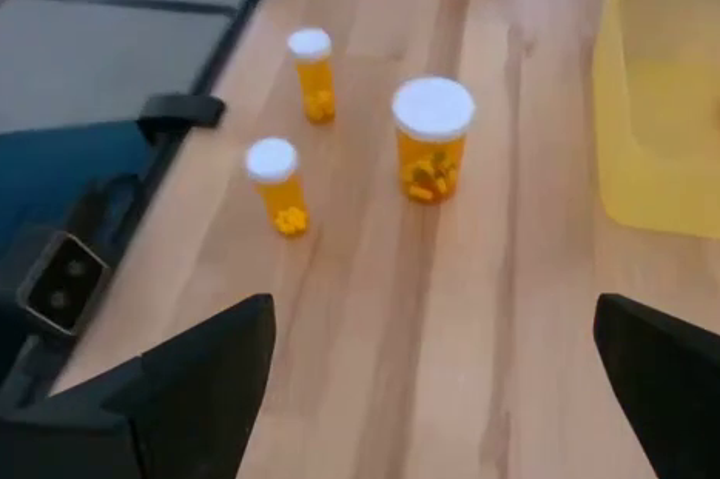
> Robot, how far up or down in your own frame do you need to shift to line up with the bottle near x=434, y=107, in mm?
up by 21 millimetres
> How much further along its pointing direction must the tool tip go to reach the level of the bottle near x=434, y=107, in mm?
181 millimetres
